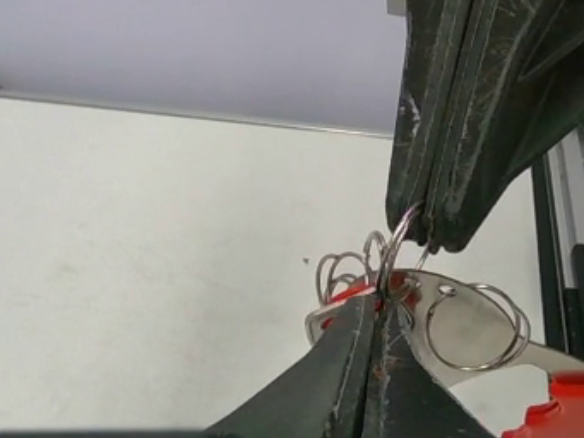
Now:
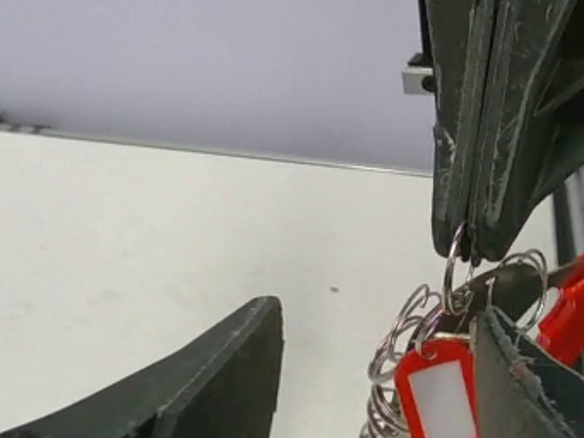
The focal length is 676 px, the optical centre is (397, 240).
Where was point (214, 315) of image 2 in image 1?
[179, 289]
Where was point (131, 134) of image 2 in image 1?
[87, 95]
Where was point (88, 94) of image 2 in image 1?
[38, 52]
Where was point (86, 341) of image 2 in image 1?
[41, 318]
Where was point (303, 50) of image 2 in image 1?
[270, 5]
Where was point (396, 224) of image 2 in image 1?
[369, 191]
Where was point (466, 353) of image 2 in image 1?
moved
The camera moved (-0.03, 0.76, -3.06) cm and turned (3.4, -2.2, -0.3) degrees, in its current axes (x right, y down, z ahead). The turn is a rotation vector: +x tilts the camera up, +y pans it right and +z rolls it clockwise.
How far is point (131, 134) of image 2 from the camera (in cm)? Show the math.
In image 1: (87, 95)
Lens distortion: small
With the camera's turn undone = (87, 95) rotated by (-3.4, 2.2, 0.3) degrees = (122, 137)
Disparity in x = 122 − 131 = -9 px, too small to triangulate
Estimated depth ≈ 88.3 cm
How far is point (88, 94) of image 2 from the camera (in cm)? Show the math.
In image 1: (38, 52)
Lens distortion: small
With the camera's turn undone = (38, 52) rotated by (-3.4, 2.2, 0.3) degrees = (76, 96)
Disparity in x = 76 − 88 = -12 px
Pixels from centre = 76 − 397 = -321 px
Depth = (focal length × move right − pixels from centre × move ahead) / disparity = (676 × (-0.03) − (-321) × (-3.06)) / (-12) = (-20.28 − 982.26) / (-12) = -1002.54 / (-12) = 83.5 cm
